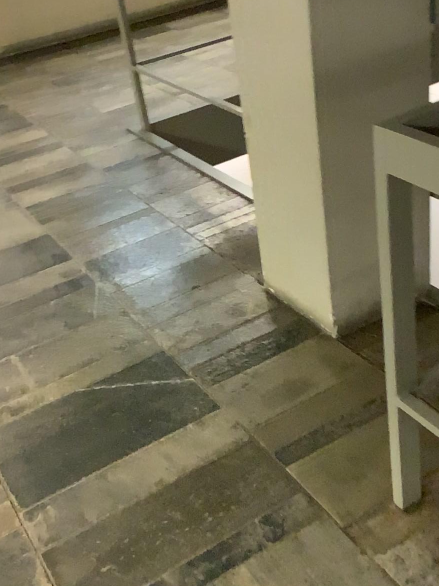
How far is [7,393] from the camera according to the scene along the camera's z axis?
2344 mm

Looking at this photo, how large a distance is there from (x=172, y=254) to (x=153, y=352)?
606 mm

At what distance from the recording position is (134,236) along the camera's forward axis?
10.1 ft

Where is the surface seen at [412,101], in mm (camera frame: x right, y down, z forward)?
(517, -514, 2123)

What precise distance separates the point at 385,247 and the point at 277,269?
102 cm

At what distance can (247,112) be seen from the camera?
2.35m

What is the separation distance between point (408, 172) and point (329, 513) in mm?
855

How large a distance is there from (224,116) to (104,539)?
291 cm

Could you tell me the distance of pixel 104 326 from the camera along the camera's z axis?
258 centimetres

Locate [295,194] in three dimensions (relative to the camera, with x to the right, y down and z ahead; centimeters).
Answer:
(21, -27, 222)

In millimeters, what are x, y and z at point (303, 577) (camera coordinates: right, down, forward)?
(174, 588, 1656)

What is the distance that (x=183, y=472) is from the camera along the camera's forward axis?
1.97m

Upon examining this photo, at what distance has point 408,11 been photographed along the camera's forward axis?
2.02 metres

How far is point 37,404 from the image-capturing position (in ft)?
7.48

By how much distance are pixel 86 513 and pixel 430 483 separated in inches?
31.6

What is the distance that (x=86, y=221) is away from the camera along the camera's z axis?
3.26 m

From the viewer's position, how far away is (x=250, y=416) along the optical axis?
2.10 m
